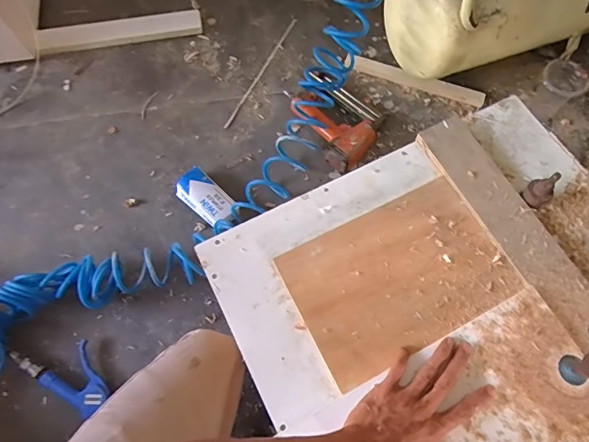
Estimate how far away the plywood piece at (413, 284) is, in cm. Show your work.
Endpoints: (305, 325), (486, 231)
Actual span ≈ 27.3 cm
Span in the image = √((486 - 305)² + (325 - 231)²) = 204 px
Focal length ≈ 430 px
Distance = focal length · actual span / span in the image = 430 · 27.3 / 204 = 57.5 cm
